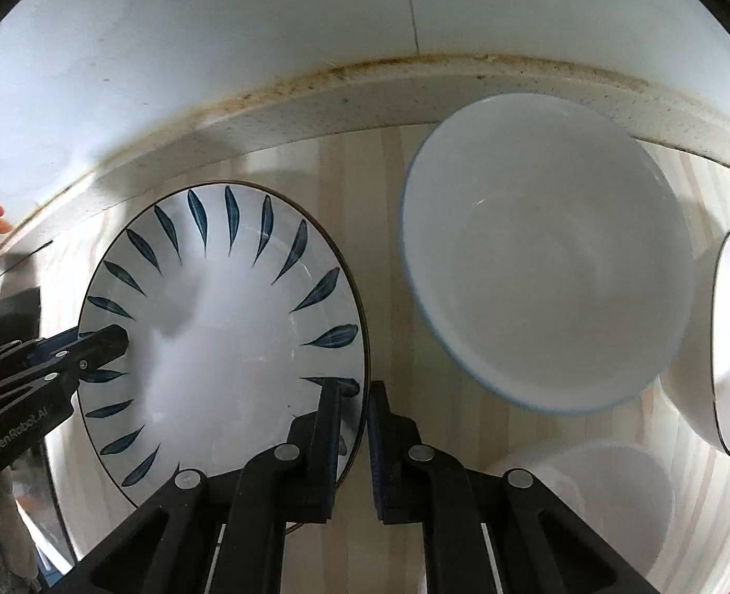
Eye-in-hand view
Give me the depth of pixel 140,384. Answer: 15.0 centimetres
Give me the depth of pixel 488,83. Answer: 11.8 centimetres
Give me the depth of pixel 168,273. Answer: 15.7 centimetres
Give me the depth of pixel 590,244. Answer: 12.2 centimetres
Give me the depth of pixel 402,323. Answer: 14.7 centimetres
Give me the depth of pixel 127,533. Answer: 3.8 centimetres
